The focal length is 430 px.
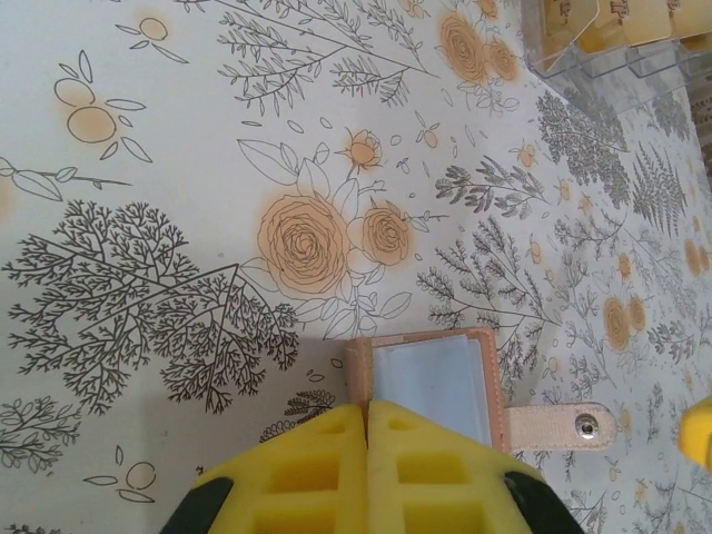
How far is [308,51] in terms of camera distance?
0.18 meters

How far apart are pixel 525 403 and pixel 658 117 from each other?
1.348 ft

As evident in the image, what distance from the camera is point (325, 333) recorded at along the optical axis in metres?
0.16

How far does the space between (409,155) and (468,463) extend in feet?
0.55

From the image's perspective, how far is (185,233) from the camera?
139 millimetres

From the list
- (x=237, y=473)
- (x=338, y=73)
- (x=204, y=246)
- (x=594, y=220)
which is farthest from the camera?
(x=594, y=220)

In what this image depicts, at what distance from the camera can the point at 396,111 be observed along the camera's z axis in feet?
0.69

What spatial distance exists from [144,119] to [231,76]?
1.52 inches

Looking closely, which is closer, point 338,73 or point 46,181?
point 46,181

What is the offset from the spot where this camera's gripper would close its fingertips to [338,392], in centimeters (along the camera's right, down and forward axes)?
(-1.0, 1.2, 6.9)

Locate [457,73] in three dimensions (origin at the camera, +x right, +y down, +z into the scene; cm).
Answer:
(5.6, -11.2, 24.8)

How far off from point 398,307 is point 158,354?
0.321ft

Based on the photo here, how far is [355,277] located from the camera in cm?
17.7

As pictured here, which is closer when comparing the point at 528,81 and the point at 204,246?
the point at 204,246

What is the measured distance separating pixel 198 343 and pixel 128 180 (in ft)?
0.18

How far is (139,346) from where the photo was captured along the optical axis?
125 mm

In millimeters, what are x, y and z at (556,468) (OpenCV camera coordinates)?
(109, 111, 237)

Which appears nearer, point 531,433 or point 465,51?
point 531,433

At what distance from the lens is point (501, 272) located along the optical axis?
238mm

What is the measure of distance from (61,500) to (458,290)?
17.0 centimetres

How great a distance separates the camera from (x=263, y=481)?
0.209ft

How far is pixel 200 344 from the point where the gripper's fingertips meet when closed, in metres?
0.07

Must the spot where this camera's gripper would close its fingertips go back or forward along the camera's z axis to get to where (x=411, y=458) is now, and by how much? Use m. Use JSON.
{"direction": "back", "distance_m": 0.023}

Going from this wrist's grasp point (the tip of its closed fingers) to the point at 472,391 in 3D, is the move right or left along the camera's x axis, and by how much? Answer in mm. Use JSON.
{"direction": "right", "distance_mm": 48}

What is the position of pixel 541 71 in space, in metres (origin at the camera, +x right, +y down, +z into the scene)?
(0.130, -0.140, 0.308)

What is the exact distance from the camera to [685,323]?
1.318ft

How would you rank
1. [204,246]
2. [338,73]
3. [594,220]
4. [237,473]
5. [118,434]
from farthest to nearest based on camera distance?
[594,220] → [338,73] → [204,246] → [118,434] → [237,473]
